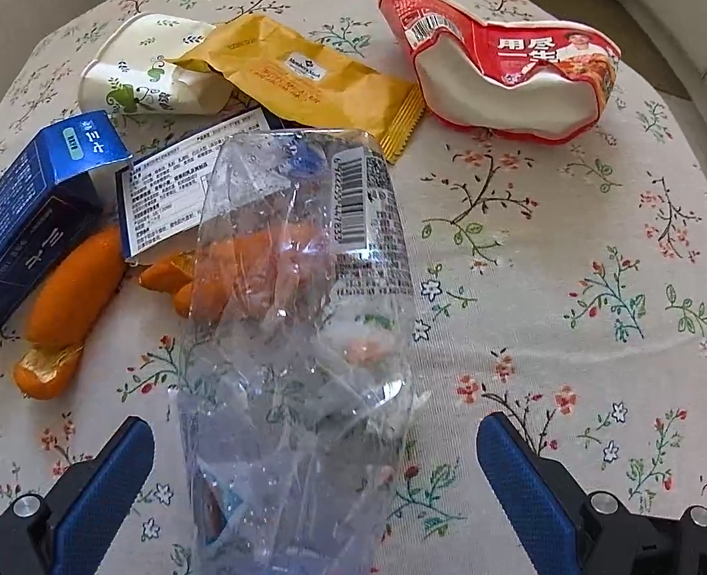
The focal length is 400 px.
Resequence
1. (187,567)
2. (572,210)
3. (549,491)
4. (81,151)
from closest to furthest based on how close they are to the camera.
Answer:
(549,491)
(187,567)
(81,151)
(572,210)

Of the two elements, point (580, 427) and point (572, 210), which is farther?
point (572, 210)

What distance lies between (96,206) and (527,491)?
21.5 cm

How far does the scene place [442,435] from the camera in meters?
0.15

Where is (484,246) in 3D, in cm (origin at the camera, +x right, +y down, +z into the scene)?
(5.9, -1.9, 17.4)

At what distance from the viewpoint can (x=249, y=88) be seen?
0.17m

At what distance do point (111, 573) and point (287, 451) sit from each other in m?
0.12

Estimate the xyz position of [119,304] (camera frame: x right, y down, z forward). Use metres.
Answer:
(-0.114, 0.007, 0.173)

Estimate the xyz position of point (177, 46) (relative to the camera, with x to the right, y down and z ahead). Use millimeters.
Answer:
(-103, -151, 199)

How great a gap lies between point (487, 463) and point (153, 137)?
0.782 ft

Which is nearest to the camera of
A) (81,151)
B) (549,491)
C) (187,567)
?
(549,491)

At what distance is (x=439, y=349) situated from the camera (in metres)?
0.16

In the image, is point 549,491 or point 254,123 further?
point 254,123

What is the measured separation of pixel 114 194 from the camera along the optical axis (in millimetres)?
181

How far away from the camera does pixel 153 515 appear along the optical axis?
13.7 cm

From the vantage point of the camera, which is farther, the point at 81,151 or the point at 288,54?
the point at 288,54

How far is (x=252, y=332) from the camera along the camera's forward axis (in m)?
0.11

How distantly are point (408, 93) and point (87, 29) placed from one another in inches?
13.09

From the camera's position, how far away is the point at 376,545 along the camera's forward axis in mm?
129

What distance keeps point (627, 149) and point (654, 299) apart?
0.315ft

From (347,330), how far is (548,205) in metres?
0.13

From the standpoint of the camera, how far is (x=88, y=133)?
0.16 metres

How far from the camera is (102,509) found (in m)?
0.07
